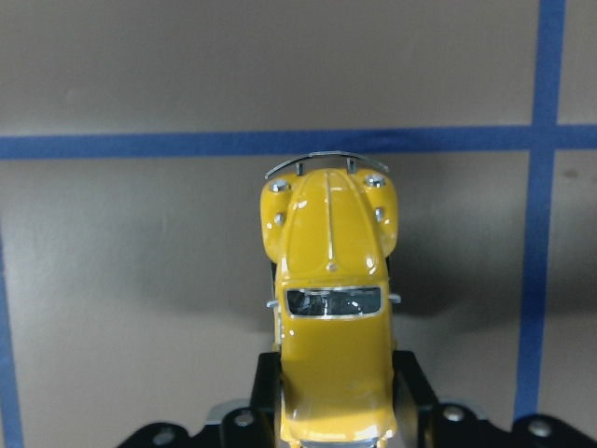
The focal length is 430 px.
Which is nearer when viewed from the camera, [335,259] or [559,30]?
[335,259]

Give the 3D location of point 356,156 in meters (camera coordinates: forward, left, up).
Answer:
(0.179, -0.023, 0.029)

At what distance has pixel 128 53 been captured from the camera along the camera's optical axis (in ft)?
0.591

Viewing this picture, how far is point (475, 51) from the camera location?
172mm

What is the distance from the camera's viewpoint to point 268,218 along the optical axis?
0.489 ft

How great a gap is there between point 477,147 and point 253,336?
0.411 ft

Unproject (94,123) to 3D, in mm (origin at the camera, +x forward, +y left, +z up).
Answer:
(185, 88, 44)

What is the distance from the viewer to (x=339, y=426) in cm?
13.8

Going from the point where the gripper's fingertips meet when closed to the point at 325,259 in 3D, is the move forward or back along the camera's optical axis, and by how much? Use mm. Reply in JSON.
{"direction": "back", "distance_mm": 21}

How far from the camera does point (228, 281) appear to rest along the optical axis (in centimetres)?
19.1

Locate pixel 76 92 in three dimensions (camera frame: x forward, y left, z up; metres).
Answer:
(0.184, 0.096, 0.056)

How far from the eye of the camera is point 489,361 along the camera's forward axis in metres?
0.190

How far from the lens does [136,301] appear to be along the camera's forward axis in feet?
0.641

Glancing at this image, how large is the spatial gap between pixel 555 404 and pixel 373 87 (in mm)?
160

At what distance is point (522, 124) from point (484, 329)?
0.088m

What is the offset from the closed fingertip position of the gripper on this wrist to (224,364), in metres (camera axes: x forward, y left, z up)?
(0.037, 0.047, -0.006)

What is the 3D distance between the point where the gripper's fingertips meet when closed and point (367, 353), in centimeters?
3.1

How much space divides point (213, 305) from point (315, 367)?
72 mm

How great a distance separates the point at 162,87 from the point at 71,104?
41mm

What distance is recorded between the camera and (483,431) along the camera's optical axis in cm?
10.9

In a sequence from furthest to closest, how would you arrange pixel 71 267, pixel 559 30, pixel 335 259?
pixel 71 267 → pixel 559 30 → pixel 335 259

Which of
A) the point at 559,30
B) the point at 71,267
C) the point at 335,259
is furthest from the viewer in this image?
the point at 71,267

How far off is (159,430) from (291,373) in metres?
0.046

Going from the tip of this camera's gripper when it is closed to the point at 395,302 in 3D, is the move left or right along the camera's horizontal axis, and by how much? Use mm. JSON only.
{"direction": "right", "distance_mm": 26}

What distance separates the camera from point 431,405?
0.392 ft

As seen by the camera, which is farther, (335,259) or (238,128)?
(238,128)
